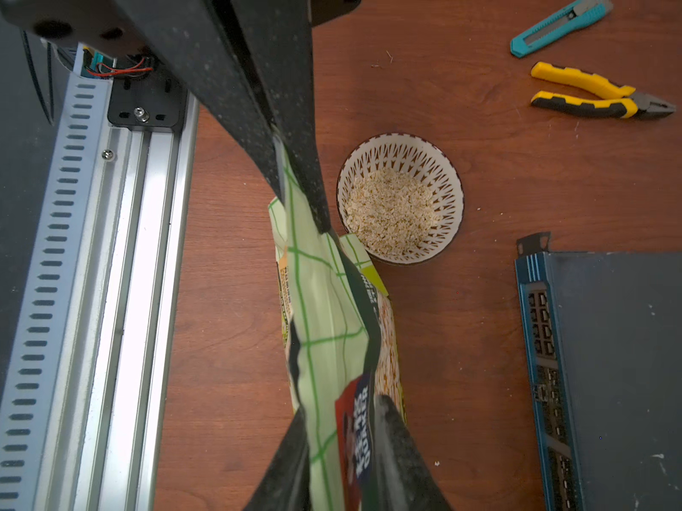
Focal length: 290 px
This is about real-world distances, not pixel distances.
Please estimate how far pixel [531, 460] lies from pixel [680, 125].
About 43.1 centimetres.

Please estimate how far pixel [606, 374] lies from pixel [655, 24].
About 46.1 centimetres.

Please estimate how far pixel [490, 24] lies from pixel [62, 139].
About 50.6 centimetres.

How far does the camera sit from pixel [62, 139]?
Roughly 29.3 centimetres.

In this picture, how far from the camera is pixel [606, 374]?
It's 24.9 centimetres away.

